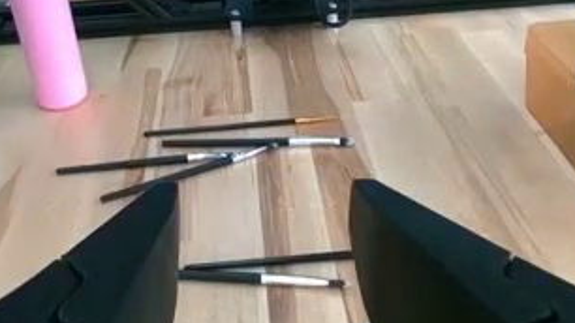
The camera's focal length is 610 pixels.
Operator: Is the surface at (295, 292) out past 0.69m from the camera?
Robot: No.
